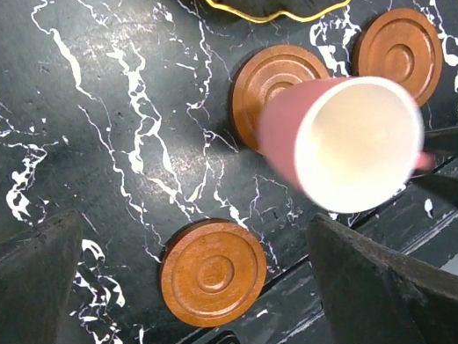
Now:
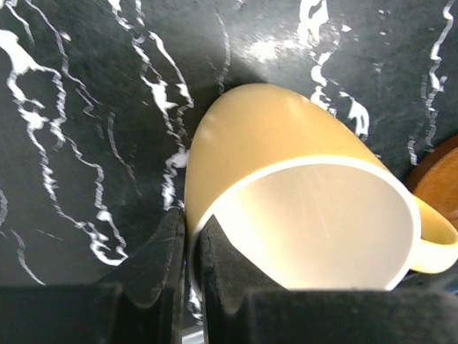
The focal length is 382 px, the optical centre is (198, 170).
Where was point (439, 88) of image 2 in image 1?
[143, 210]
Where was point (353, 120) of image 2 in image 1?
[87, 249]
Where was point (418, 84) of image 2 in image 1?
[124, 213]
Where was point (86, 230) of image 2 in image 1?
out of view
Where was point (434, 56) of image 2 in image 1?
[125, 194]
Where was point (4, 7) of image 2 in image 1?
out of view
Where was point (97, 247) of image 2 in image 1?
out of view
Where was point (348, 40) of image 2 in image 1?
[52, 207]
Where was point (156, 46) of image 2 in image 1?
out of view
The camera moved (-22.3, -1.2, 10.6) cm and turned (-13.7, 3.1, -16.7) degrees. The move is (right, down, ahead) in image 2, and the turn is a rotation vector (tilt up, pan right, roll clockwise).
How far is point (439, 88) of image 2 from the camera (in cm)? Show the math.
In image 1: (143, 210)
Lens distortion: small
Without the rotation = (143, 210) rotated by (13.7, -3.1, 16.7) degrees = (125, 98)
Shift in x = 125 - 439 = -314 px
Pixels from centre = 125 - 198 = -73 px
Depth = (focal length * move right - pixels from centre * move ahead) / shift = (382 * (-22.3) - (-73) * 10.6) / (-314) = (-8518.6 - (-773.8)) / (-314) = -7744.8 / (-314) = 24.7 cm
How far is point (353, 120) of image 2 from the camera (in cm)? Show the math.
In image 1: (87, 249)
Lens distortion: small
Without the rotation = (87, 249) rotated by (13.7, -3.1, 16.7) degrees = (61, 120)
Shift in x = 61 - 353 = -292 px
Pixels from centre = 61 - 198 = -137 px
Depth = (focal length * move right - pixels from centre * move ahead) / shift = (382 * (-22.3) - (-137) * 10.6) / (-292) = (-8518.6 - (-1452.2)) / (-292) = -7066.4 / (-292) = 24.2 cm
